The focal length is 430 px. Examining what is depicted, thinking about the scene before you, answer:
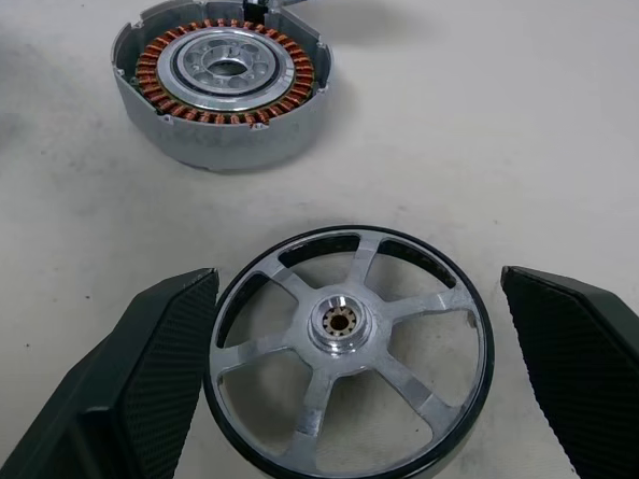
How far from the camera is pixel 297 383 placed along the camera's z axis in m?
0.132

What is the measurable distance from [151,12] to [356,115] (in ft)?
0.344

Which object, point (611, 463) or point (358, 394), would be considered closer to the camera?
point (611, 463)

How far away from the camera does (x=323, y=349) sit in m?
0.115

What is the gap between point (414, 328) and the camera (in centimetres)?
14.5

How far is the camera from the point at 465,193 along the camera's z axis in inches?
6.95

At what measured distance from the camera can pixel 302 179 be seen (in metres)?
0.175

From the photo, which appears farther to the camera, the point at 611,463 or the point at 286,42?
the point at 286,42

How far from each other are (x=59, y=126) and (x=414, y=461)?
184 millimetres

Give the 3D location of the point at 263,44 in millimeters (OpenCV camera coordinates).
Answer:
(-26, -89, 191)

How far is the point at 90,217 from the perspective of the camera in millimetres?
155

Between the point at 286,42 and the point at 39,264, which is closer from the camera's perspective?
the point at 39,264

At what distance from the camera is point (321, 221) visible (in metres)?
0.165

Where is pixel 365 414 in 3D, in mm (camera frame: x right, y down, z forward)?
(14, 53, 129)

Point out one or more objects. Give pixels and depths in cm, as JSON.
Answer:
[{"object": "spoked rotor", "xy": [349, 352], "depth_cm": 11.4}]

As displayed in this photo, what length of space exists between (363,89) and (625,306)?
0.524 feet

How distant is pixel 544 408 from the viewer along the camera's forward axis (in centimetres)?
8.6
